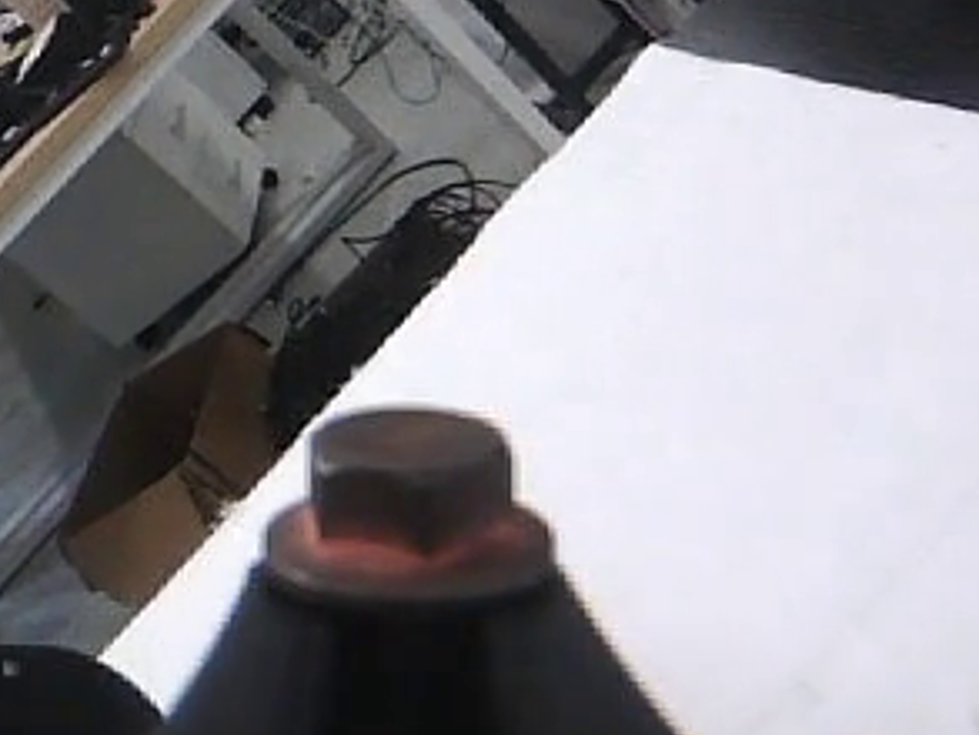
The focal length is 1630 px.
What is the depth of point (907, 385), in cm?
57.2
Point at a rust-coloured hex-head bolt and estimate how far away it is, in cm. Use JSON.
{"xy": [409, 516], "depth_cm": 10.4}
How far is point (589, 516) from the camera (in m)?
0.649
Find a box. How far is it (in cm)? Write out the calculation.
Location: (185, 449)
Edge pixels: (73, 565), (266, 352)
Size in pixels = sqrt((266 - 73)^2 + (565 - 352)^2) = 287 px
True size ≈ 41.2 cm
Distance = focal length * true size / size in pixels = 1630 * 41.2 / 287 = 234.0 cm
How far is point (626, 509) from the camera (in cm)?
63.4
